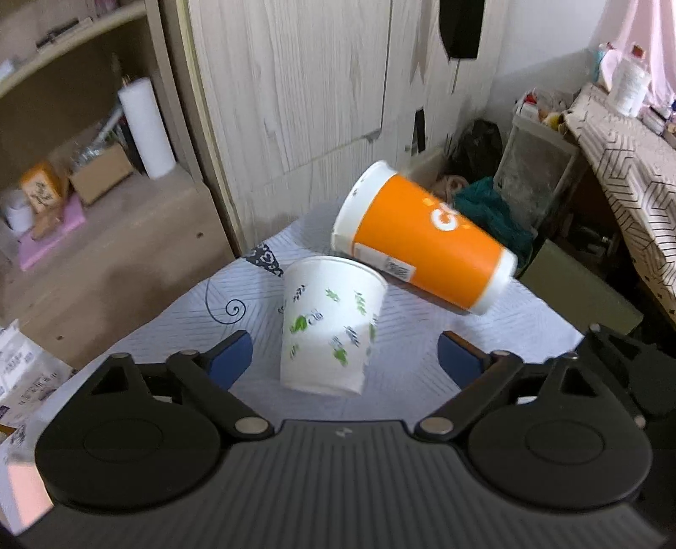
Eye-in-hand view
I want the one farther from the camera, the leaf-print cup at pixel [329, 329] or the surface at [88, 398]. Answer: the leaf-print cup at pixel [329, 329]
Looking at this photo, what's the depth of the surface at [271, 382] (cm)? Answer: 21.3 cm
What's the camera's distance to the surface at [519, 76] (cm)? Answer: 94.0 cm
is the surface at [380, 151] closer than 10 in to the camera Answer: no
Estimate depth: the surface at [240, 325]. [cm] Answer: 24.0 cm
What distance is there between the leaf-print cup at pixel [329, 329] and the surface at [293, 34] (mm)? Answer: 428 mm
